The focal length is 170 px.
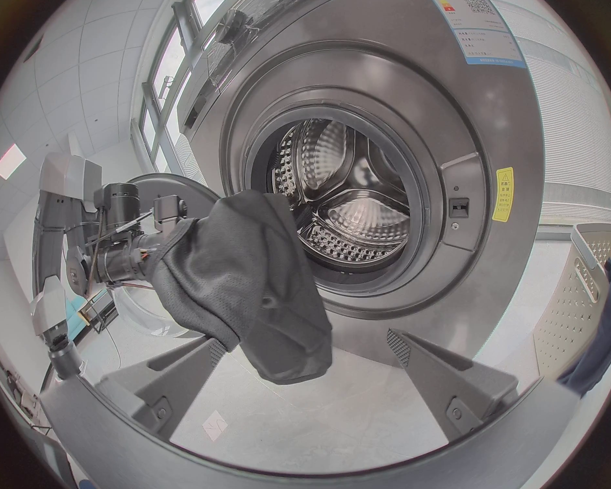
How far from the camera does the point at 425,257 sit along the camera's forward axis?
0.192m

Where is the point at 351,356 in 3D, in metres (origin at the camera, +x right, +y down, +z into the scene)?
(0.144, 0.354, 0.461)

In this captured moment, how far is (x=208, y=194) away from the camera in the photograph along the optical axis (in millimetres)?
322

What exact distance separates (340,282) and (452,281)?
20.3 cm

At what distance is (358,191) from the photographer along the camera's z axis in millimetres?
483

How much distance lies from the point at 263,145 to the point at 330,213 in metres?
0.395

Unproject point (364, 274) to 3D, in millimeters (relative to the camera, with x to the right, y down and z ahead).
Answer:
(116, 60, 322)

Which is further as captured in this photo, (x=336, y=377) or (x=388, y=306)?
(x=336, y=377)

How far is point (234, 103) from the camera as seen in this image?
210 millimetres

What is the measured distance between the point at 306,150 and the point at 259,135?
331mm

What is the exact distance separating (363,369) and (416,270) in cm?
38.8

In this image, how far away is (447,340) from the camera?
0.227 m

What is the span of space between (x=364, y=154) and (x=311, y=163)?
0.187 meters

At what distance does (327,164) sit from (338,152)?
0.188ft

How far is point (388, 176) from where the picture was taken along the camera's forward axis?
0.406 metres

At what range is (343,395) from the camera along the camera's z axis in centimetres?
36.3

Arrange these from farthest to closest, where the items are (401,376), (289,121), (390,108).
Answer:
(401,376), (289,121), (390,108)

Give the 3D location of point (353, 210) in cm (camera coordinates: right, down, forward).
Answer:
(15.7, -11.2, 53.9)

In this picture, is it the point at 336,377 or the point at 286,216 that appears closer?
the point at 286,216

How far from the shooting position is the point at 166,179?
282 mm

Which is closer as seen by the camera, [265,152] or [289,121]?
[289,121]

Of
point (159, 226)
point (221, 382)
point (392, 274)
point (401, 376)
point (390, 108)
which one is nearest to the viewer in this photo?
point (390, 108)

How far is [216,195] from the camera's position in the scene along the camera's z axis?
33.5 cm
